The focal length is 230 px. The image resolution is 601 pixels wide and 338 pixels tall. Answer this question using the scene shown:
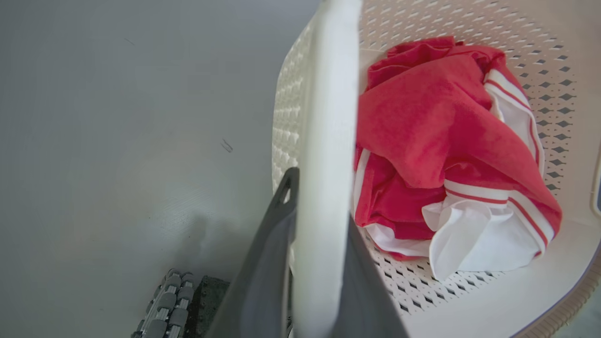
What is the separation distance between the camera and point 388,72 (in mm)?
193

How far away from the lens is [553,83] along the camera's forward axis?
0.19 m

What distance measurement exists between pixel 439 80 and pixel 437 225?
10.9cm

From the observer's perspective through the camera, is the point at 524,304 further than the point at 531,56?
No

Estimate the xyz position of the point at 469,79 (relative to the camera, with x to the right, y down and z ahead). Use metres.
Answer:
(0.121, -0.059, 0.159)

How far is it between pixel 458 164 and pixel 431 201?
0.04 metres

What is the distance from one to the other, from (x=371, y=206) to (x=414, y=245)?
0.05 meters

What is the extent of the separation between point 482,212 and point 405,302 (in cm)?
8.4

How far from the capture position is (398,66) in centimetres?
18.9

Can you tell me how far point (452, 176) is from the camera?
18.3 centimetres

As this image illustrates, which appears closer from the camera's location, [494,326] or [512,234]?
[494,326]

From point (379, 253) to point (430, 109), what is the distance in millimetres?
127

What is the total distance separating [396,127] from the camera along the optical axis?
166 millimetres

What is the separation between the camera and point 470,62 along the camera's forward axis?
0.16 meters

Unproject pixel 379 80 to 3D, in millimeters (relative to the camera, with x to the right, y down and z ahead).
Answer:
(70, -72, 200)

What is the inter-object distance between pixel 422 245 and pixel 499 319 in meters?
0.07

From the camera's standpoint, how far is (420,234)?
7.81 inches

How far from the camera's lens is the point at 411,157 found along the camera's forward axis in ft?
0.52

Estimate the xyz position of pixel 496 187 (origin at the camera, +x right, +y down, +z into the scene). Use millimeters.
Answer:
(151, 20, 171)

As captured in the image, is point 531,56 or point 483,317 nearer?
point 483,317

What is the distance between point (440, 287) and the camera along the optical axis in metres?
0.17
